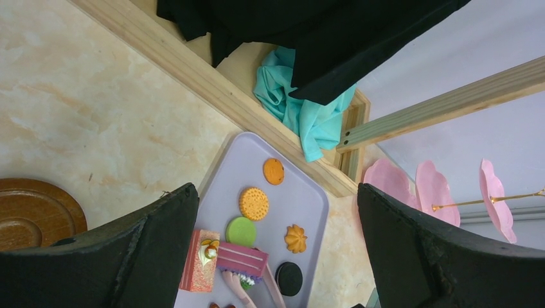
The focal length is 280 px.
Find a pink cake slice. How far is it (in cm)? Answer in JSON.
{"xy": [243, 260], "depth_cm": 34.3}
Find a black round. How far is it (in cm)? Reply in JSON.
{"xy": [288, 276], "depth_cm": 40.3}
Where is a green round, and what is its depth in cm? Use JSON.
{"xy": [241, 232], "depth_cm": 37.8}
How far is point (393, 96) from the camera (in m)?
0.612
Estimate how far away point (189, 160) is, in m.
0.365
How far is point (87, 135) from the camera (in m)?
0.297
